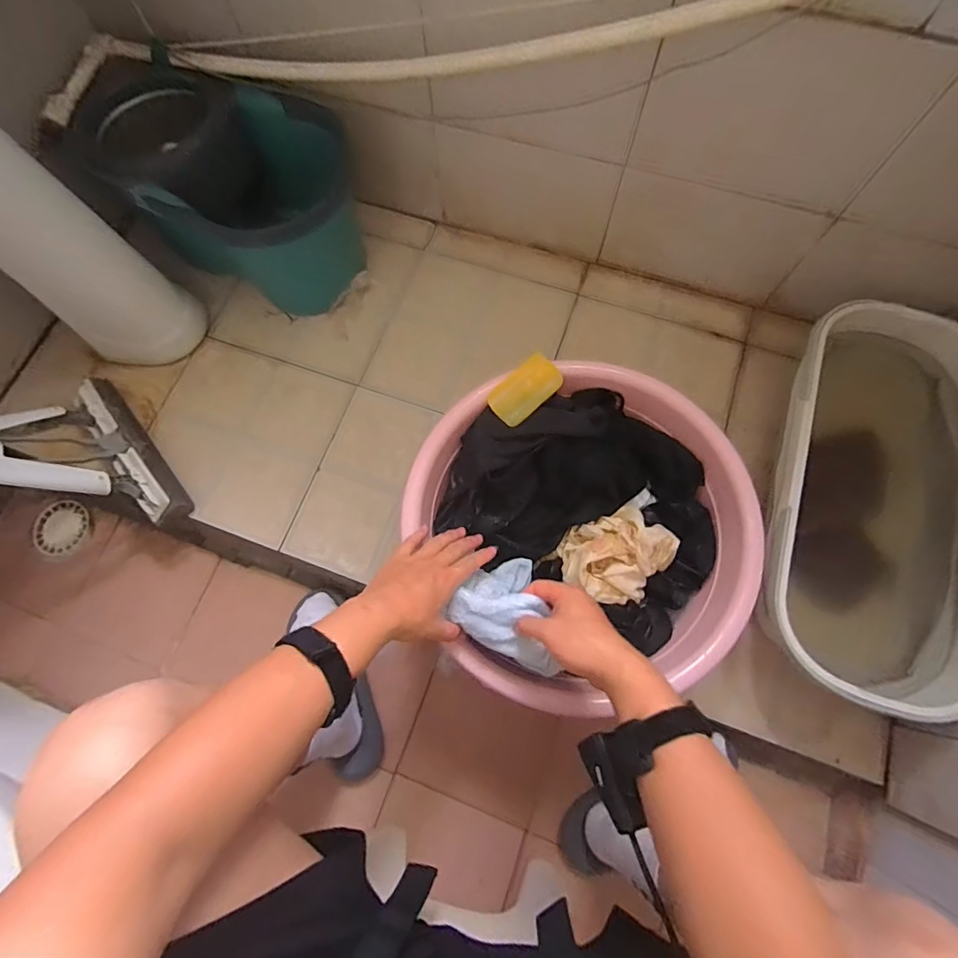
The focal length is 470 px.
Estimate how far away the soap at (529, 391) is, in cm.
59.1
